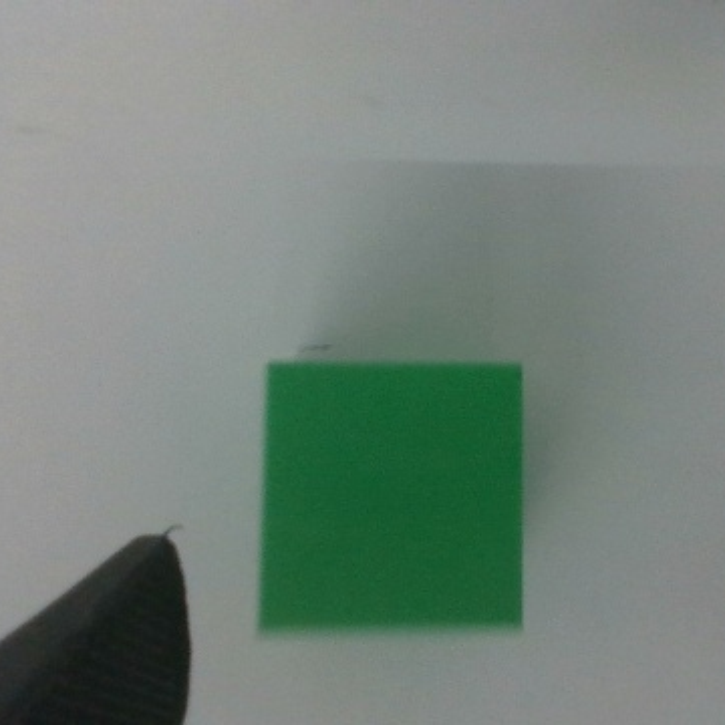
### I'm about to grab the green cube. How wide is it in m?
0.051

### Estimate the distance from the camera to the green cube. Report lengths in m.
0.171

